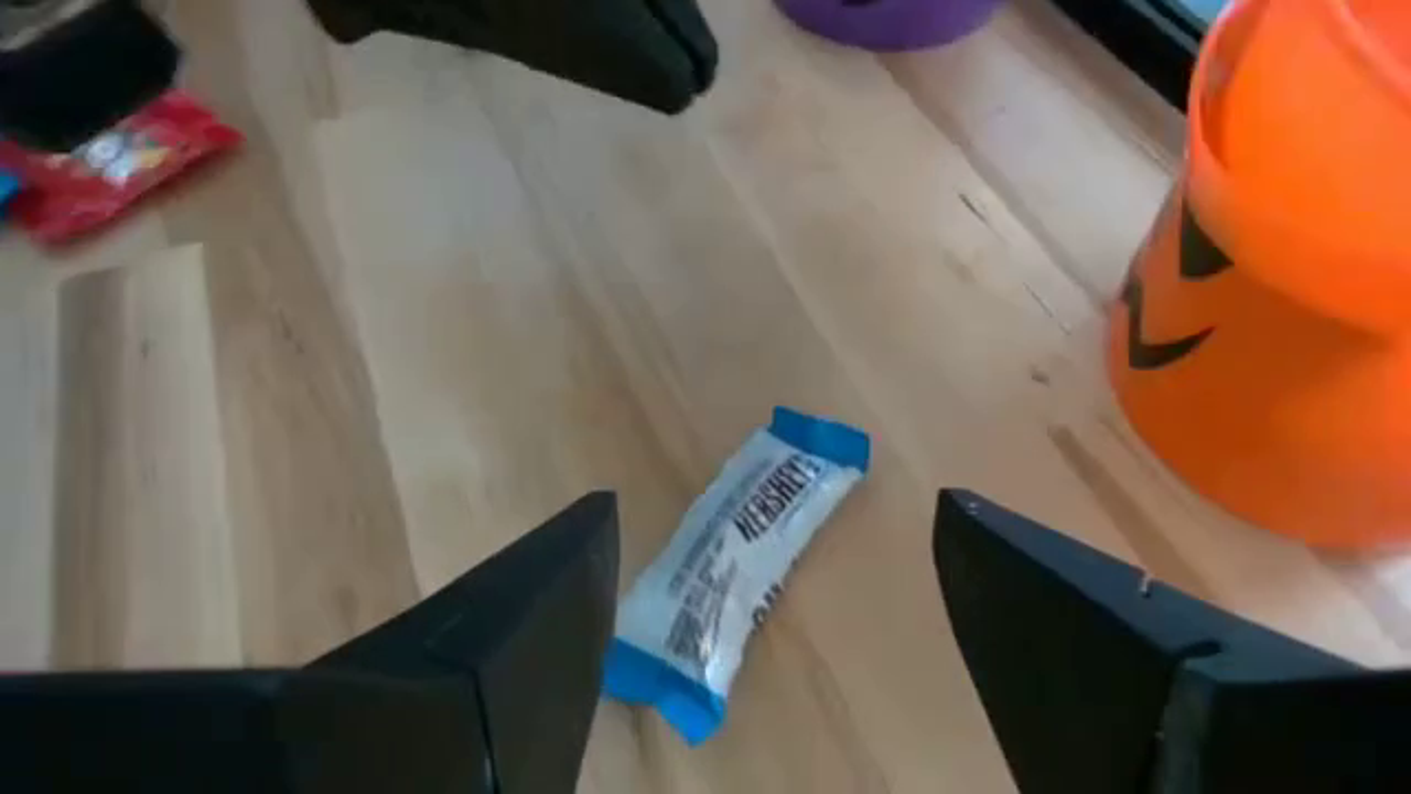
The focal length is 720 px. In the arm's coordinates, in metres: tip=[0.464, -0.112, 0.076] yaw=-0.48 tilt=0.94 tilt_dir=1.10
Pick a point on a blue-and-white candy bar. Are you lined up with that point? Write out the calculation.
Blue-and-white candy bar: at (739, 561)
Where the gripper would land if lowered vertically: (767, 655)
Offset right in the picture: about -0.007 m
Offset up in the picture: about 0.017 m
Picture right, in the arm's axes = (cos(yaw), sin(yaw)) = (cos(-0.48), sin(-0.48)) = (0.887, -0.462)
Picture up, in the arm's axes = (-sin(yaw), cos(yaw)) = (0.462, 0.887)
Move = offset right * picture right + offset up * picture up = -0.007 * (0.887, -0.462) + 0.017 * (0.462, 0.887) = (0.002, 0.018) m
Goal = tip + move = (0.464, -0.112) + (0.002, 0.018) = (0.466, -0.094) m
Length of the move = sqrt(0.002^2 + 0.018^2) = 0.018 m
Lined up (within 0.02 m)? 0.018 < 0.02, so yes
